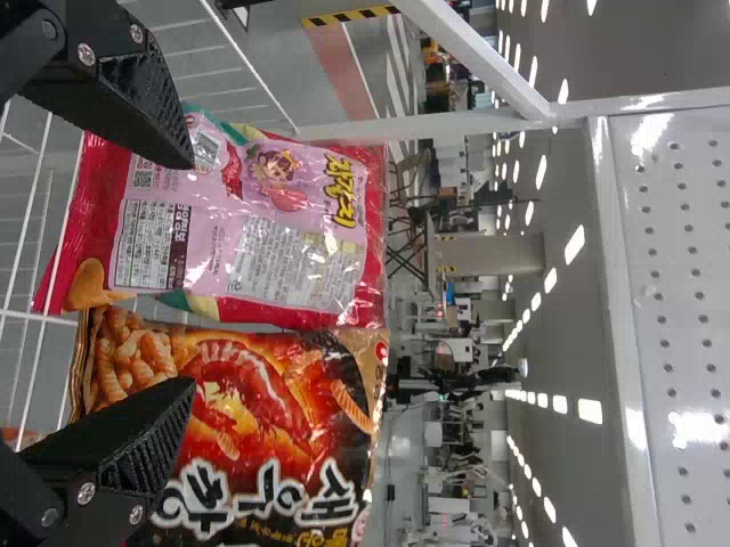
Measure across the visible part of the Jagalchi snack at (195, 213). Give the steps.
True span ≈ 22.1 cm
Edge pixels: (71, 205), (384, 226)
Apparent span = √((384 − 71)² + (226 − 205)²) = 314 px
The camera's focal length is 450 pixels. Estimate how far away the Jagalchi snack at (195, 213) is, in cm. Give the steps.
Distance = focal length × true span / apparent span = 450 × 22.1 / 314 = 31.7 cm
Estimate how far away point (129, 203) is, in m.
0.28
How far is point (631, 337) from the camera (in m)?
0.30
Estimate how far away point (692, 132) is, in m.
0.33
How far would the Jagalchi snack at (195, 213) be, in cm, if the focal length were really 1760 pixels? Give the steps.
Distance = focal length × true span / apparent span = 1760 × 22.1 / 314 = 123.9 cm
